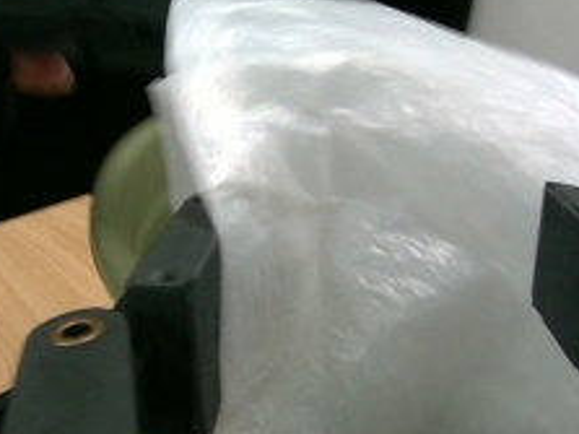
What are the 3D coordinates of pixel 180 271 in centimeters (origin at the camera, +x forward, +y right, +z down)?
(7.3, -1.3, 0.7)

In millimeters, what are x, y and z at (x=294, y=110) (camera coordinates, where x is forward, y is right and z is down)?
(114, 1, -22)

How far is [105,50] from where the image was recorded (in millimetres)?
145

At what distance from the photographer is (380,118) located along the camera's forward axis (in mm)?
114

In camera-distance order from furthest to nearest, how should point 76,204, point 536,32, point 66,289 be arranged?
1. point 536,32
2. point 76,204
3. point 66,289

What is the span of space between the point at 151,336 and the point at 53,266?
431 mm

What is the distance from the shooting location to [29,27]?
0.450ft

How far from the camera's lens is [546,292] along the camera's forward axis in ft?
0.30

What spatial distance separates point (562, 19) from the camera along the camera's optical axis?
163.7cm

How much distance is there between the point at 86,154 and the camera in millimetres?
1354

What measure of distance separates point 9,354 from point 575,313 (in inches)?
15.18

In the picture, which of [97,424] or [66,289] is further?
[66,289]

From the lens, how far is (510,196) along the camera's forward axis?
0.11m

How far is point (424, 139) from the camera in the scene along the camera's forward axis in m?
0.11

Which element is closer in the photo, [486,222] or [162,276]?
[162,276]

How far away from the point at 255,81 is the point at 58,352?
0.236 ft

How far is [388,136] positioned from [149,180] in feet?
0.44

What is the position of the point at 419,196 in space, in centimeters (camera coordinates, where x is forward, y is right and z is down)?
(10.9, 2.6, -0.4)

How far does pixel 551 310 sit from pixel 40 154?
1.32 m

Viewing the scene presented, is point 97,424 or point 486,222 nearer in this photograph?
point 97,424

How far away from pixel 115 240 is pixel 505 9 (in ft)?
6.16

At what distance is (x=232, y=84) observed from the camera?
118mm

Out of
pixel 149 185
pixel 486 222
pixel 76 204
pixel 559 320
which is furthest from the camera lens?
pixel 76 204
